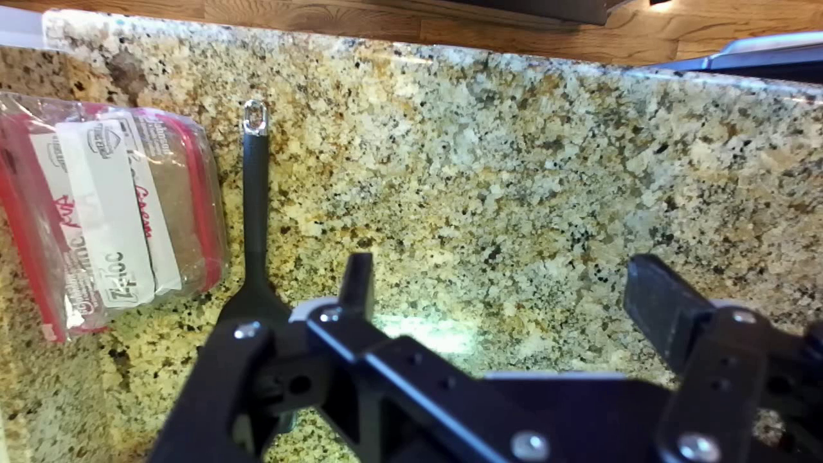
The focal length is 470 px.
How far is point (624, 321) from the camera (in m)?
0.476
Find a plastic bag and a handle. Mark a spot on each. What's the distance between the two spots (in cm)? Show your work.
Plastic bag: at (110, 193), depth ≈ 37.1 cm
Handle: at (255, 130), depth ≈ 42.7 cm
Offset in the image plane ≈ 11.4 cm
Depth offset = 42.7 − 37.1 = 5.6 cm
Distance = √(offset in the image plane² + depth offset²) = √(11.4² + 5.6²) = 12.7 cm
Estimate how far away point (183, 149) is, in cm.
40.1
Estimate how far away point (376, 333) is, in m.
0.107
